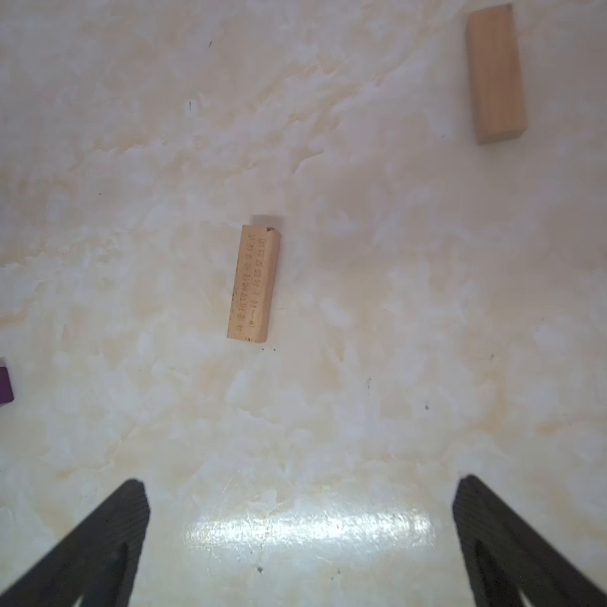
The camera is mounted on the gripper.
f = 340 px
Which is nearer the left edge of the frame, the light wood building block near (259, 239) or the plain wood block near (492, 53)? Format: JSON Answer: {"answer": "the light wood building block"}
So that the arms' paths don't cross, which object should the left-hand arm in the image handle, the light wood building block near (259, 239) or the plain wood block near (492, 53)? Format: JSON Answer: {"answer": "the light wood building block"}
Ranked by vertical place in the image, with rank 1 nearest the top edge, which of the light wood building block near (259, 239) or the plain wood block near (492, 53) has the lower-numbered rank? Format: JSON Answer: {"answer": "the plain wood block"}
